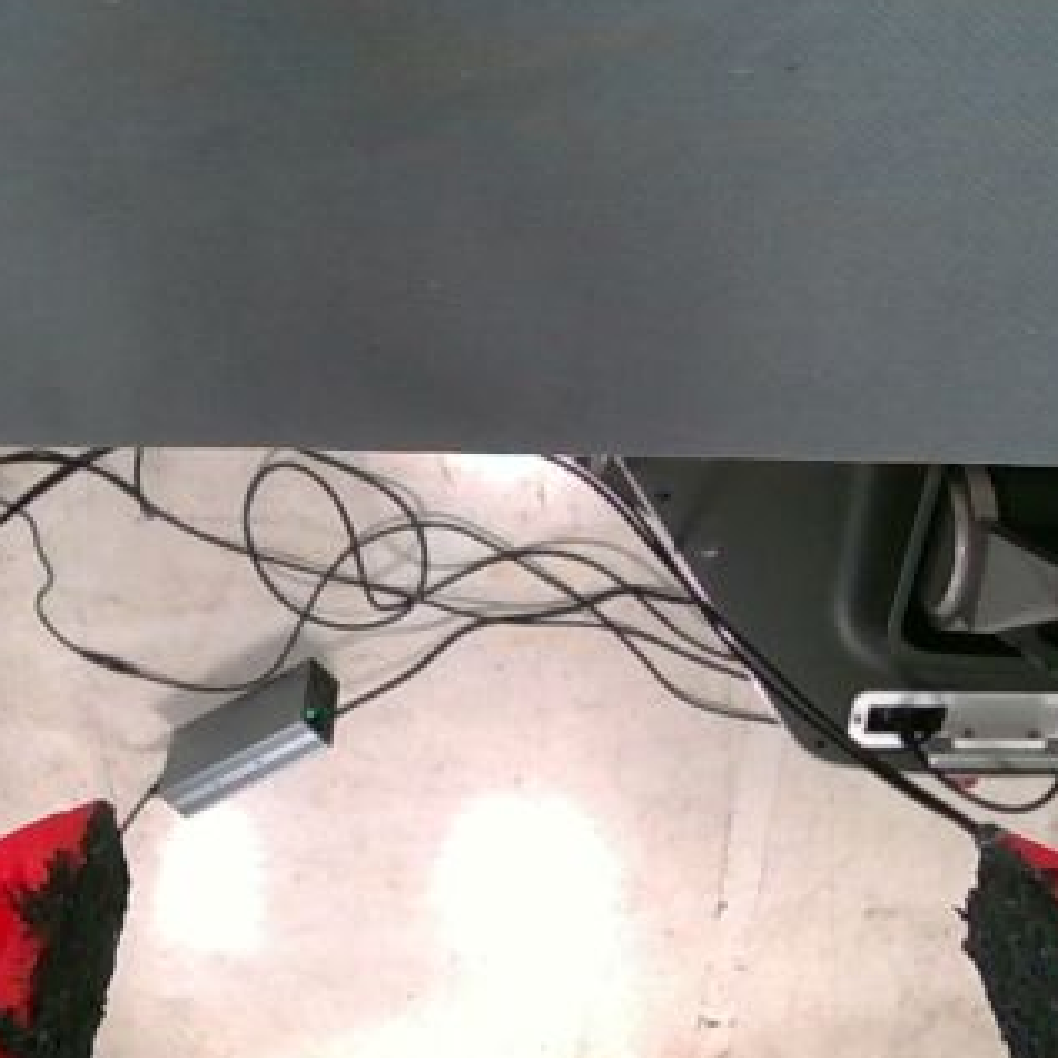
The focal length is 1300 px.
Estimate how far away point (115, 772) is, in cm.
153.9
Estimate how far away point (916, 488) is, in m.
0.883
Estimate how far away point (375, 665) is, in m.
1.425
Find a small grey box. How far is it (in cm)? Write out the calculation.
Location: (248, 742)
Opposite edges: (155, 786), (339, 689)
Span in the image = sqrt((339 - 155)^2 + (786 - 689)^2) = 208 px
Real span: about 22.4 cm
Distance from the camera = focal length * real span / span in the image = 1300 * 22.4 / 208 = 140.0 cm
